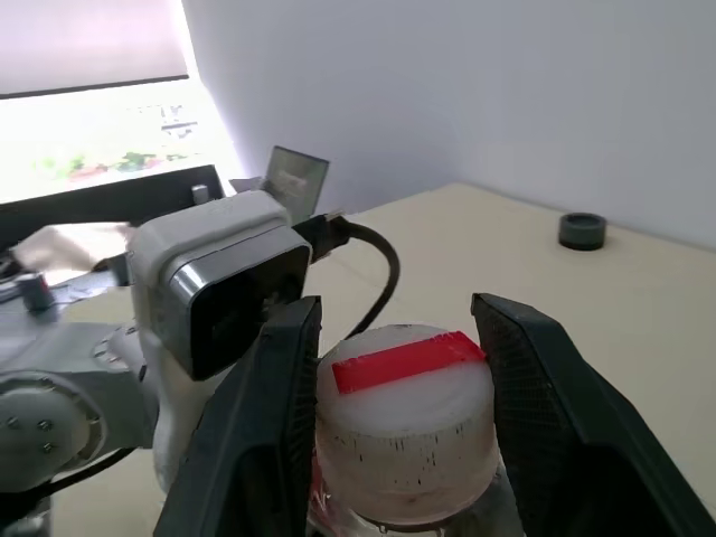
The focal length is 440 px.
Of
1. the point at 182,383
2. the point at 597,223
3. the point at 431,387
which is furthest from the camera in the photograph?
the point at 597,223

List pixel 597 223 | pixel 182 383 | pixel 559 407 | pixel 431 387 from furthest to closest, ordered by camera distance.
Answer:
pixel 597 223 → pixel 182 383 → pixel 431 387 → pixel 559 407

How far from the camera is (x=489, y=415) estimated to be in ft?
0.278

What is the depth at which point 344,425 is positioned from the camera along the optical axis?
8.4 centimetres

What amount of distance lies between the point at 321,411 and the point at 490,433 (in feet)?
0.111

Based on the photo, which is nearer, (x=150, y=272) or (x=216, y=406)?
(x=216, y=406)

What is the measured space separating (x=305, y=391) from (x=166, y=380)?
7.7cm

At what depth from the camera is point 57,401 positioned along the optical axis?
0.602 feet

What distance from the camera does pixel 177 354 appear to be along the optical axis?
120 millimetres

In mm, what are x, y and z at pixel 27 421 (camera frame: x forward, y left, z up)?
(182, 135, -63)

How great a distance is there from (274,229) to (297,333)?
56mm

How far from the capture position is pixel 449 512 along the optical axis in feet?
0.290

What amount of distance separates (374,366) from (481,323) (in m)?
0.027

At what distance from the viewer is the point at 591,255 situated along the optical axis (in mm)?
550

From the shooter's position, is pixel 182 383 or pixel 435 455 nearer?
pixel 435 455

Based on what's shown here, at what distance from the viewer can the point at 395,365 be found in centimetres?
9.0

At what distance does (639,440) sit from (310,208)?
0.821 metres

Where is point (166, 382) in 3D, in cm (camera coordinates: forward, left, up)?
(13.3, 5.6, -3.4)

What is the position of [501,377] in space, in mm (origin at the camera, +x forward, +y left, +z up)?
(85, -29, -21)

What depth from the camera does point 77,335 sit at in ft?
0.678

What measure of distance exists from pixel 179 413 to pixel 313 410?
73 mm

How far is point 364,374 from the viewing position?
3.51 inches
